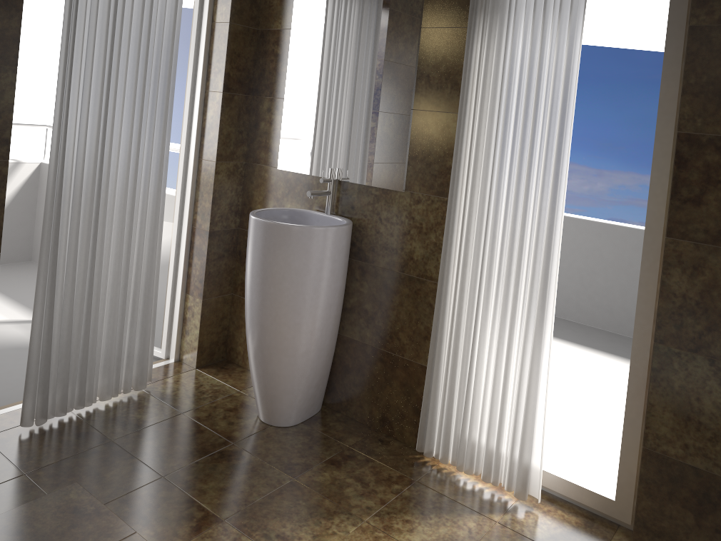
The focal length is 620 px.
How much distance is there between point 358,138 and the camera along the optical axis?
2.79 metres

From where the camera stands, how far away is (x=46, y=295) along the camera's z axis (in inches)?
100

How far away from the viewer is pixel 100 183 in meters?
2.58

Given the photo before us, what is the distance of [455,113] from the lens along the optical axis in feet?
8.15

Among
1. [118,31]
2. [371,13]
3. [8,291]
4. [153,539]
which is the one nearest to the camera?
[153,539]

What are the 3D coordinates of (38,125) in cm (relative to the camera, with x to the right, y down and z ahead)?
(-255, -113, 475)

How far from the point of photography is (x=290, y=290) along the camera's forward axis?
2626 millimetres

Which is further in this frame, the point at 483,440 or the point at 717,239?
the point at 483,440

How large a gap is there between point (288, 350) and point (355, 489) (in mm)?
579

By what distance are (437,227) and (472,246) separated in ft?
0.60

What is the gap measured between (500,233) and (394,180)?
53cm

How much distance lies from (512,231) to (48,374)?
1.93m

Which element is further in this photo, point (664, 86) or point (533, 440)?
point (533, 440)

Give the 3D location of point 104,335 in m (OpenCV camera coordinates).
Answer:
(-1.13, 0.27, 2.85)

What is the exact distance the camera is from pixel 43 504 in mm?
2043

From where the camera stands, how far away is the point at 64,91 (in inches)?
93.7

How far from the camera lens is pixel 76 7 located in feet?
7.49

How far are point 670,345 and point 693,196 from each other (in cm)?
50

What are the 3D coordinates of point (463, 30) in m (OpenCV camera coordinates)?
(0.43, -0.98, 2.40)

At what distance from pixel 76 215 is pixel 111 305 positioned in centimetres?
46

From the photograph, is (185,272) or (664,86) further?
(185,272)

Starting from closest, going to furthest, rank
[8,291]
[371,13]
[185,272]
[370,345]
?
1. [371,13]
2. [370,345]
3. [185,272]
4. [8,291]

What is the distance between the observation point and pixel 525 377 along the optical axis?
246 cm
